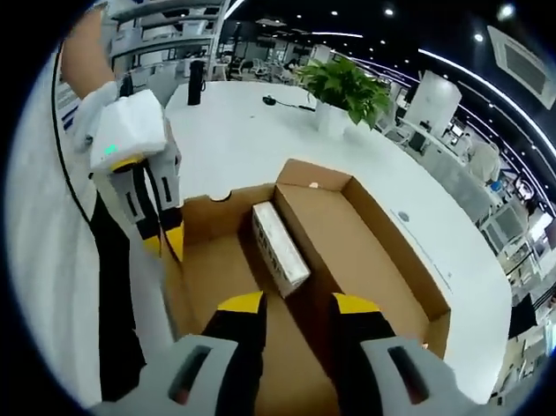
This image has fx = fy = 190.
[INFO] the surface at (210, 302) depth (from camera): 210 mm
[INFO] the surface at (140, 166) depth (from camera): 156 mm
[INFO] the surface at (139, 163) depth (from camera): 153 mm
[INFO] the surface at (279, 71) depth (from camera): 4252 mm
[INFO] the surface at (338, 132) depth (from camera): 679 mm
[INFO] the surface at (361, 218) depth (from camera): 302 mm
